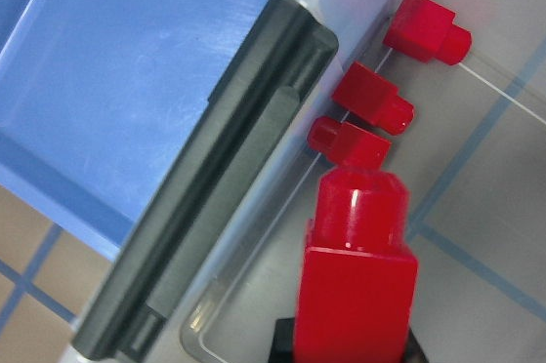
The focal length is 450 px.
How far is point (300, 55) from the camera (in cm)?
18.4
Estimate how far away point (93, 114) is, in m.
0.368
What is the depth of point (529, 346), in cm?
35.9
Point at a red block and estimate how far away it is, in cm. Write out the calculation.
Pixel: (359, 268)
Endpoints: (303, 269), (414, 284)
Apparent size = √((414 − 303)² + (284 − 269)²) = 112 px
Real size ≈ 3.0 cm
Distance from the camera = focal length × real size / apparent size = 450 × 3.0 / 112 = 12.1 cm
